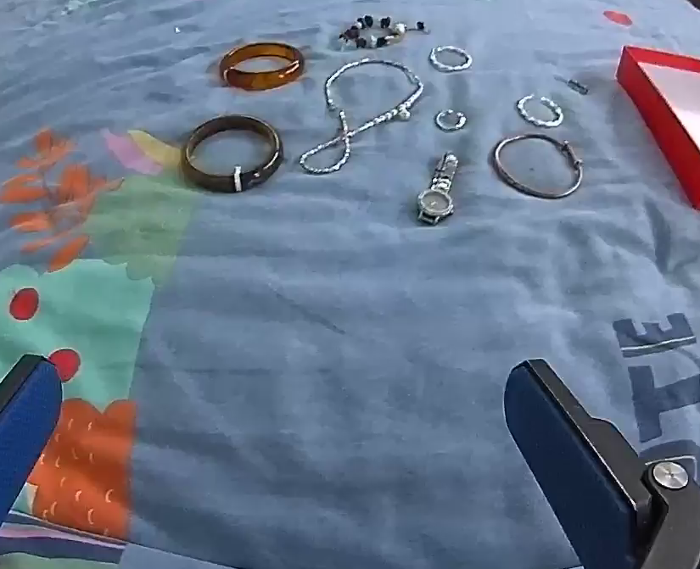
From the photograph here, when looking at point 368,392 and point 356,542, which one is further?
point 368,392

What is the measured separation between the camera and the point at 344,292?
29.1 centimetres

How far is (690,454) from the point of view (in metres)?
0.240

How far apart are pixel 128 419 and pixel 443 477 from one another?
0.512ft

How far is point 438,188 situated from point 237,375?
0.183 metres

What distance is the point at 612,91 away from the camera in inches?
17.34

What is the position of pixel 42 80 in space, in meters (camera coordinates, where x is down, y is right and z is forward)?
(-0.195, -0.300, 0.418)

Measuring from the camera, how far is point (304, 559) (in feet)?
0.705

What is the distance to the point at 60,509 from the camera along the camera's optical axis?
0.214 meters

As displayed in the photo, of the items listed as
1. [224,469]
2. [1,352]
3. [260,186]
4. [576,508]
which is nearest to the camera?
[576,508]

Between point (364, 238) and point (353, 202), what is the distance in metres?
0.032

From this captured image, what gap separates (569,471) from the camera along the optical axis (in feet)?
0.281

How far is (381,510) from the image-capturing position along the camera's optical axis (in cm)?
22.6

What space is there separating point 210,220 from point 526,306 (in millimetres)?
200

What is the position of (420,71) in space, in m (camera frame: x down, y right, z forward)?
(-0.186, 0.066, 0.434)

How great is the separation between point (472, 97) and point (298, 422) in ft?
0.997

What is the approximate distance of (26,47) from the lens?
46.8cm

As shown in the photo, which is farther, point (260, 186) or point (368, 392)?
point (260, 186)

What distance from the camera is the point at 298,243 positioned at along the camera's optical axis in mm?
312

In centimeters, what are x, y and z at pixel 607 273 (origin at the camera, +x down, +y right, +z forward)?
(-0.2, 16.3, 30.3)

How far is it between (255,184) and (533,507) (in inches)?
10.26

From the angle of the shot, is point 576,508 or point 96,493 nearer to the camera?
point 576,508

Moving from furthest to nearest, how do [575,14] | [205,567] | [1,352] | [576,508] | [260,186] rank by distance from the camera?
[575,14], [260,186], [1,352], [205,567], [576,508]
